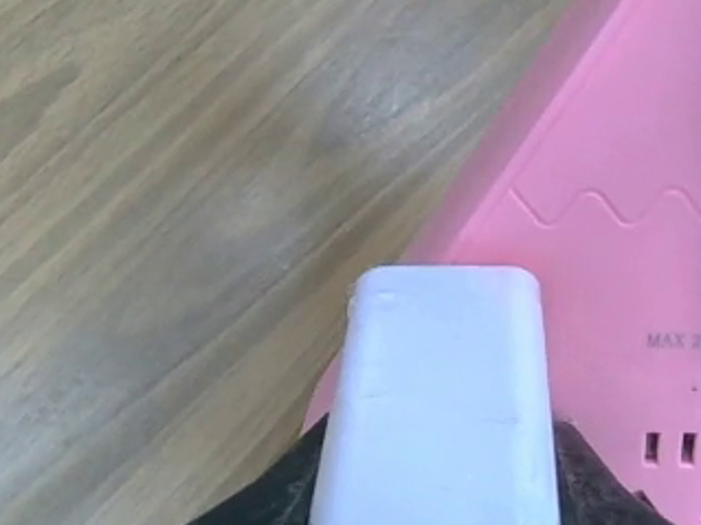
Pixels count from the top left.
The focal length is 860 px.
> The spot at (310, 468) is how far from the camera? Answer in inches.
5 in
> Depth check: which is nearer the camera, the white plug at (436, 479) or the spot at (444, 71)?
the white plug at (436, 479)
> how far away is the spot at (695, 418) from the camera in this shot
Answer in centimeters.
13 cm
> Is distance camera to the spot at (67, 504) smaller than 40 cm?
yes
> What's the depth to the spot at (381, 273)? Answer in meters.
0.13 m
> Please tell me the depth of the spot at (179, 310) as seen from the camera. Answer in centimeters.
26 cm
